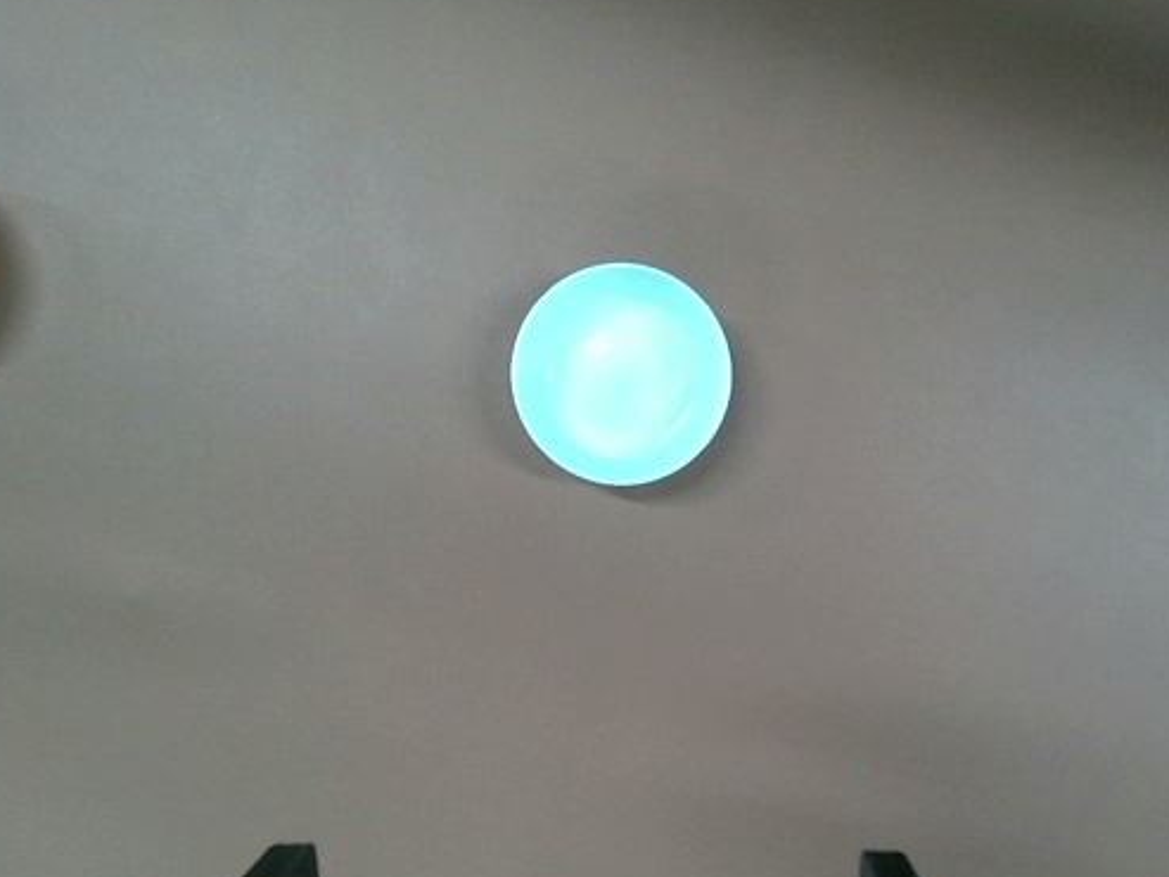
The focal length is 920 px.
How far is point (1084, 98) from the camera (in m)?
0.53
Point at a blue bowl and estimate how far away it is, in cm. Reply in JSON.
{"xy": [622, 375], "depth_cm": 53.2}
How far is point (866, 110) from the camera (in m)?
0.53
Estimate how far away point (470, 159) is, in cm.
53.0
